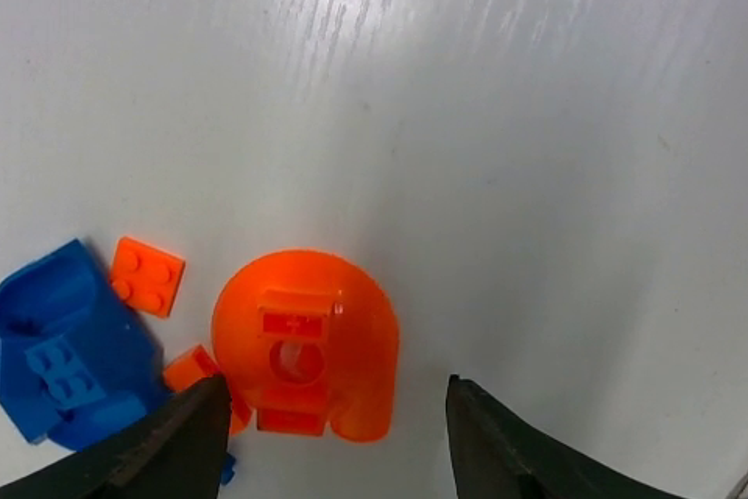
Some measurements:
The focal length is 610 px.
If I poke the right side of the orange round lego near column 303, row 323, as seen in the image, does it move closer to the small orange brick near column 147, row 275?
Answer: yes
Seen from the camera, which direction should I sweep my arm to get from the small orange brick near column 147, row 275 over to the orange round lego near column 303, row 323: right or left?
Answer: right
